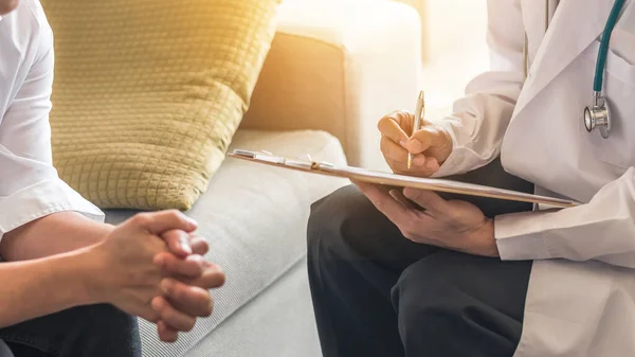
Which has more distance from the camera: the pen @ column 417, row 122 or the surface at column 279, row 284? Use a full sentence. When the surface at column 279, row 284 and the pen @ column 417, row 122 are compared by camera distance, the farther is the surface at column 279, row 284.
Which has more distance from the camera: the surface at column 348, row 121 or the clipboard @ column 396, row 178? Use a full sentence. When the clipboard @ column 396, row 178 and the surface at column 348, row 121 are compared by camera distance, the farther is the surface at column 348, row 121.
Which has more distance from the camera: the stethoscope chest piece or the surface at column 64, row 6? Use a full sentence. When the surface at column 64, row 6 and the stethoscope chest piece are compared by camera distance, the farther is the surface at column 64, row 6.
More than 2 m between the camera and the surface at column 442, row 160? No.
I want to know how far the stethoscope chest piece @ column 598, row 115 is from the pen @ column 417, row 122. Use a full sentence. A string stretched from the stethoscope chest piece @ column 598, row 115 to the pen @ column 417, row 122 would measure 0.20 m.
